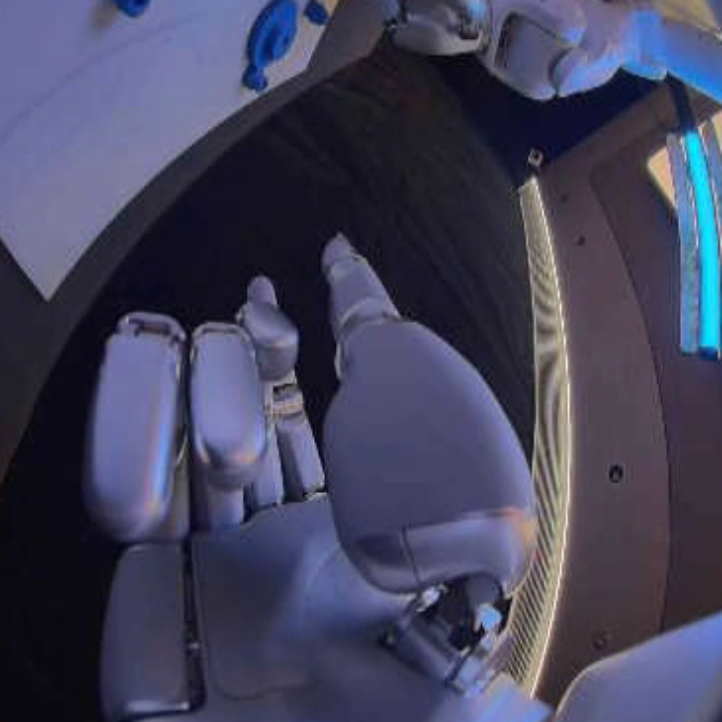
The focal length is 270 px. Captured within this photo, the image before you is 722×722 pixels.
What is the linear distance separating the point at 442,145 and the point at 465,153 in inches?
14.42

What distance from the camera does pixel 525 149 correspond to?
85.02 inches

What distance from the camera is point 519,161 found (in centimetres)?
225.3

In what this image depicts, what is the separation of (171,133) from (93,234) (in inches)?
3.54

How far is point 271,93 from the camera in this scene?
0.287 metres

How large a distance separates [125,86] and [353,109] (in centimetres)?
118.2

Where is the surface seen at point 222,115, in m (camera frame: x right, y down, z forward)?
(-0.135, -0.199, 0.200)

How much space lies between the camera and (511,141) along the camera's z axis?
2.158 metres

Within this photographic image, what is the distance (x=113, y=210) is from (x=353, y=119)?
110.6cm

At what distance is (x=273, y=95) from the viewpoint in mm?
297

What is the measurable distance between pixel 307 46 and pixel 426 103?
1.713m

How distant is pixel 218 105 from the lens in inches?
7.14

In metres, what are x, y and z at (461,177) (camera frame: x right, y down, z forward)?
(0.659, -0.911, 1.473)

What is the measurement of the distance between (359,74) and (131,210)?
144.1cm

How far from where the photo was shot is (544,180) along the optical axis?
212.9 centimetres

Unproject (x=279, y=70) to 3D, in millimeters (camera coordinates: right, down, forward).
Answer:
(-89, -280, 235)

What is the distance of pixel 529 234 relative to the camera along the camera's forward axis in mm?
2016

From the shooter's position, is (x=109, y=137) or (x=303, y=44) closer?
(x=109, y=137)

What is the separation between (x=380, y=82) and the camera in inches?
46.86
